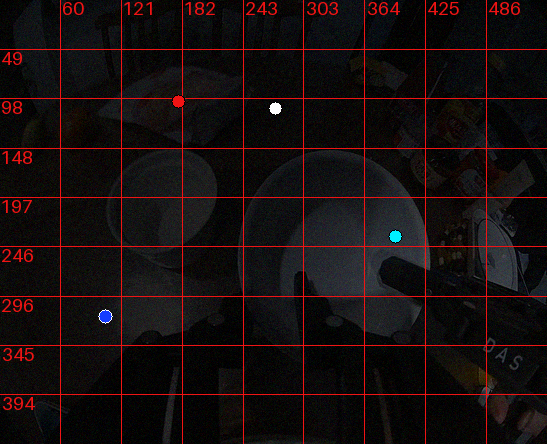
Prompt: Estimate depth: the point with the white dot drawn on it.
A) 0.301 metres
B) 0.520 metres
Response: A) 0.301 metres

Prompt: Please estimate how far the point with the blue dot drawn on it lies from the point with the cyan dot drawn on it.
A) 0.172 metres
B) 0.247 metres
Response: B) 0.247 metres

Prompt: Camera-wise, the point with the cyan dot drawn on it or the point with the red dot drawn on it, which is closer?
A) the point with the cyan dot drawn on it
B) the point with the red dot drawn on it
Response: A) the point with the cyan dot drawn on it

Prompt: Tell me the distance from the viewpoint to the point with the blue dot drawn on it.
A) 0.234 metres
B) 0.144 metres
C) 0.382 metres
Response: B) 0.144 metres

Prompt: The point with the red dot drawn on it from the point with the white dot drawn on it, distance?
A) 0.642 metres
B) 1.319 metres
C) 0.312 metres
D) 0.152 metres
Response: D) 0.152 metres

